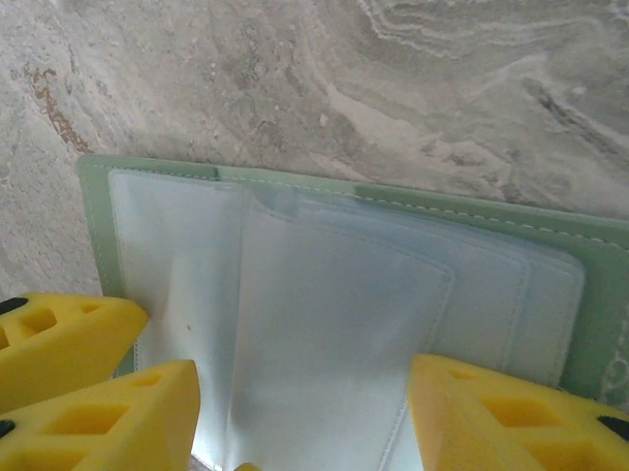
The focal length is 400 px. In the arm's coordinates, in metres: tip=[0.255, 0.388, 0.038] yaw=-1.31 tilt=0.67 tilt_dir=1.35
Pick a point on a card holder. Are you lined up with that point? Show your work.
Card holder: at (381, 285)
Where the gripper would land, going straight down: (342, 347)
Error right in the picture: about 0.011 m
Error up in the picture: about 0.020 m
Picture right, in the arm's axes = (cos(yaw), sin(yaw)) = (cos(-1.31), sin(-1.31)) = (0.258, -0.966)
Picture up, in the arm's axes = (-sin(yaw), cos(yaw)) = (0.966, 0.258)
Move = error right * picture right + error up * picture up = 0.011 * (0.258, -0.966) + 0.020 * (0.966, 0.258) = (0.022, -0.005) m
New position = tip + move = (0.255, 0.388) + (0.022, -0.005) = (0.277, 0.383) m
Length of the move = sqrt(0.022^2 + (-0.005)^2) = 0.023 m
Lined up (within 0.02 m)? 0.023 >= 0.02, so no
